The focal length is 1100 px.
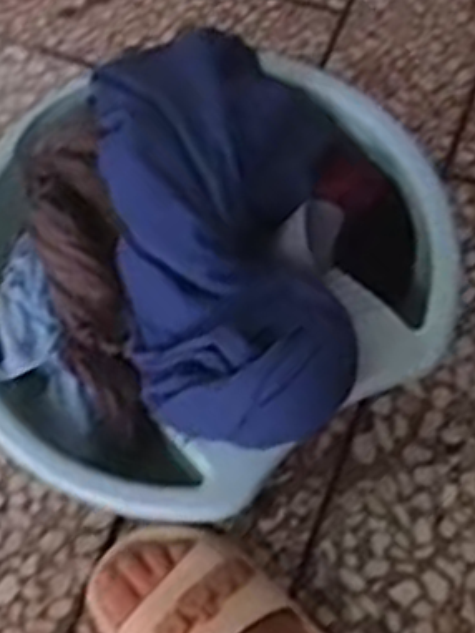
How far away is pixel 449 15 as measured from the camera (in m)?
0.992

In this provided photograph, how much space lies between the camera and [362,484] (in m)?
0.827

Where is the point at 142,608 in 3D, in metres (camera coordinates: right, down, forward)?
(-0.064, 0.194, 0.750)

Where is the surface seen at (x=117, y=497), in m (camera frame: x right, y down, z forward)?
(-0.076, 0.114, 0.704)

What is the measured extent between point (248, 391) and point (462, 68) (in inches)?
17.66

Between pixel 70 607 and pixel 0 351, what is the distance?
7.58 inches

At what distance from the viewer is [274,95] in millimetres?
807

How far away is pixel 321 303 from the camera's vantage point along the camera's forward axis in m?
0.707

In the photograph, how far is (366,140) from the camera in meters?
0.814

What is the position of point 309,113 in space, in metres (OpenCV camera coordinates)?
(0.054, -0.153, 0.822)

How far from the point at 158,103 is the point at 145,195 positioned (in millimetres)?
84

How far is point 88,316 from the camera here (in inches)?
28.98

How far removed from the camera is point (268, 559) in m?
0.805

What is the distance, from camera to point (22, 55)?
1.015 meters

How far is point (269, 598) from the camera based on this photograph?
75.8 centimetres
